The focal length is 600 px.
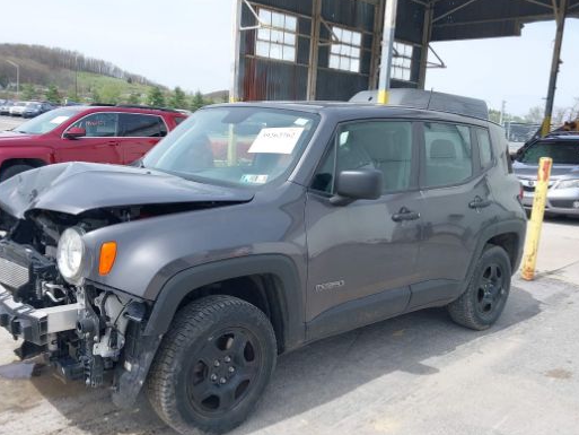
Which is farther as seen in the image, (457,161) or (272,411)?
(457,161)

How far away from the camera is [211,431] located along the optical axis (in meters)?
3.09

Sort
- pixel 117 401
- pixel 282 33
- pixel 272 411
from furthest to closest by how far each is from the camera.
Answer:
pixel 282 33, pixel 272 411, pixel 117 401

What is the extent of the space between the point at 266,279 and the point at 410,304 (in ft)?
4.61

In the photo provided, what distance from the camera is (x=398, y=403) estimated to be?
3.70m

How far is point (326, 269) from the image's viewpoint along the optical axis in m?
3.52

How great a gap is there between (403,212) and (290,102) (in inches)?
44.0

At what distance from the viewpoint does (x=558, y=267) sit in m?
7.86

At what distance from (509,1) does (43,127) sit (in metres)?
23.2

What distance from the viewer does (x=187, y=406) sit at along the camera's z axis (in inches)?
117

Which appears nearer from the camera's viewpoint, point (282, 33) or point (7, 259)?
point (7, 259)

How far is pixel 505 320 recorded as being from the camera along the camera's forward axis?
217 inches

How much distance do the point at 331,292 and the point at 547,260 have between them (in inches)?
224

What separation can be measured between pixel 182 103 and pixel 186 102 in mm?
2717

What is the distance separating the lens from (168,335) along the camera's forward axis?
9.58 feet

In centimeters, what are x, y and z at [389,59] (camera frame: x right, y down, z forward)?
(251, -395, 1504)

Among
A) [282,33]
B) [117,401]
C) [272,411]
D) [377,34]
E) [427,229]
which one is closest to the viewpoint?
[117,401]

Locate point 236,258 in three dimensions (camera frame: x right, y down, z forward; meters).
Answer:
(-0.27, 0.21, 3.04)

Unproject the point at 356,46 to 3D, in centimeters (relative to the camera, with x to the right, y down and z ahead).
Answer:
(292, -750, 2640)

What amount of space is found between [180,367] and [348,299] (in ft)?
4.13

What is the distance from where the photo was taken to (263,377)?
130 inches

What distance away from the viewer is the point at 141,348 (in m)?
2.82
